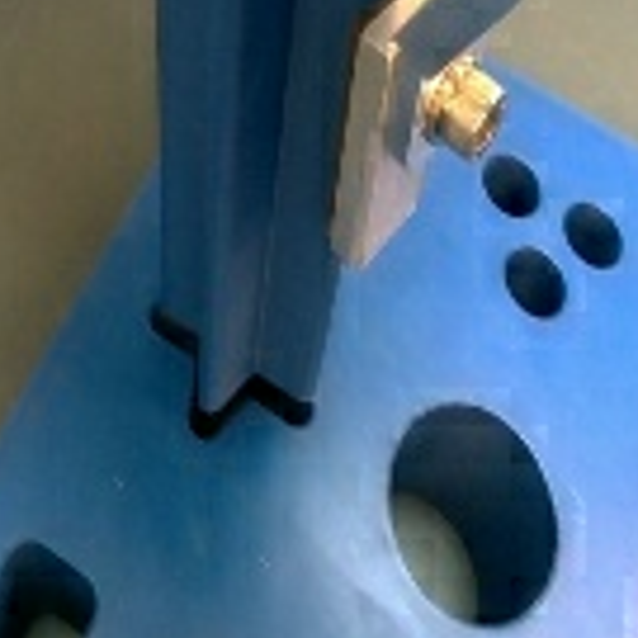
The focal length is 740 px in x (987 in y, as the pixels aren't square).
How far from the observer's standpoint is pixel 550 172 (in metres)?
0.24

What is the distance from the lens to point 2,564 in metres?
0.16

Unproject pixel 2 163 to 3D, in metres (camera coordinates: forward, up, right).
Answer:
(0.255, 0.042, -0.114)

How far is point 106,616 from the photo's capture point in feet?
0.52

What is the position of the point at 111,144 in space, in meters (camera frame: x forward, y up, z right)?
(0.269, 0.049, -0.078)

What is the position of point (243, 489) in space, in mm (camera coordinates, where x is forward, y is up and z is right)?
(177, -30, -18)

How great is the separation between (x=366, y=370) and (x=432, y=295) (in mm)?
28

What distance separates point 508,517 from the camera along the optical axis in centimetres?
21.3

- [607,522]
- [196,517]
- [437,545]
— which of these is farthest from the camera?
[437,545]

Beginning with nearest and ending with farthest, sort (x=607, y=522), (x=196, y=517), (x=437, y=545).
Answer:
(x=196, y=517) < (x=607, y=522) < (x=437, y=545)

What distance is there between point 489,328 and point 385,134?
98 mm

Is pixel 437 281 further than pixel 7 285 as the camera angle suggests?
No

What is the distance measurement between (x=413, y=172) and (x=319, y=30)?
0.03 m

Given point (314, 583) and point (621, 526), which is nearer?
point (314, 583)

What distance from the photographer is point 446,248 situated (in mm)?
219

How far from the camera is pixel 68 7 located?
291 millimetres

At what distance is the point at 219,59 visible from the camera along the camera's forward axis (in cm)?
12.2

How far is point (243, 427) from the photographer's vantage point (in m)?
0.18

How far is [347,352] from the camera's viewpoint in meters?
0.20

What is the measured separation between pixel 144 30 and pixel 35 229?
0.277 ft

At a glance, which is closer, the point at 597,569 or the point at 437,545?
the point at 597,569

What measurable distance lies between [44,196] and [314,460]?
0.435ft

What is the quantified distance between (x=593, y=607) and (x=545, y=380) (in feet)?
0.15
